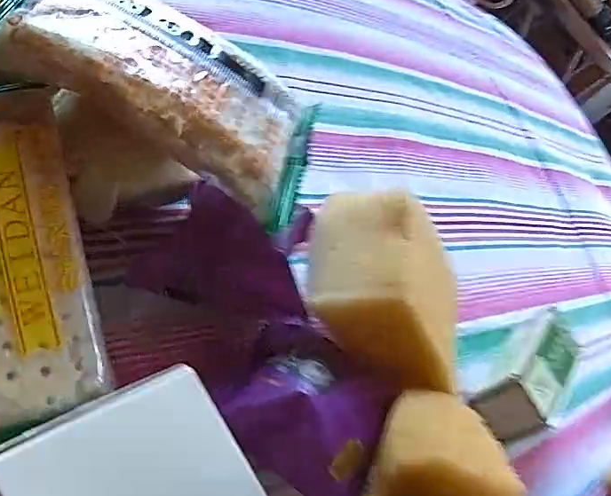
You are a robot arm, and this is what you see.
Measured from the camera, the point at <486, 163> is 34.7 cm away.
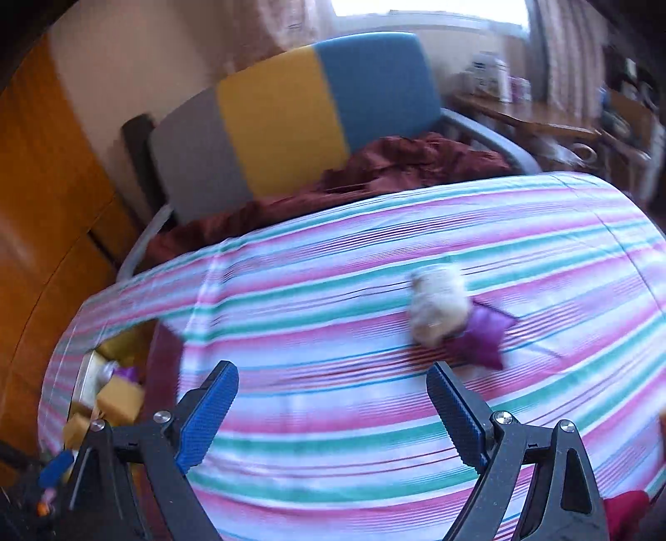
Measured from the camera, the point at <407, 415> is 18.8 cm away.
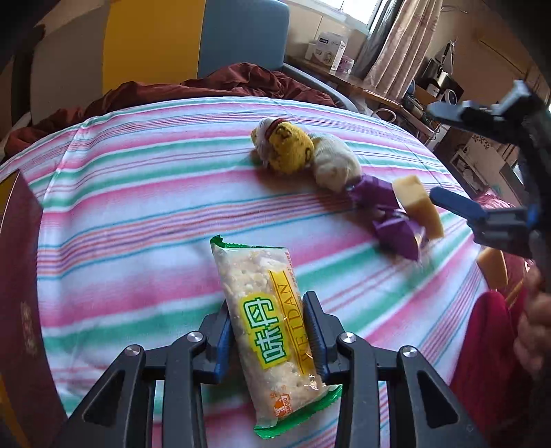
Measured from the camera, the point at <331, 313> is 13.9 cm away.
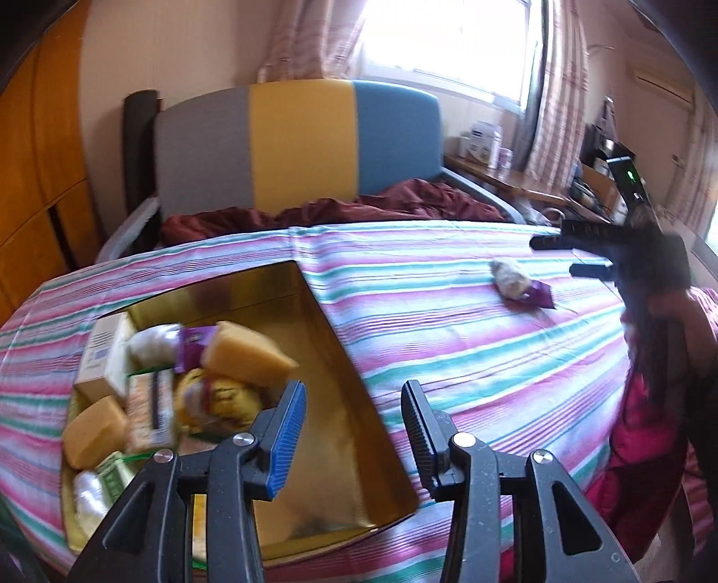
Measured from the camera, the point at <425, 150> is 94.4 cm away.
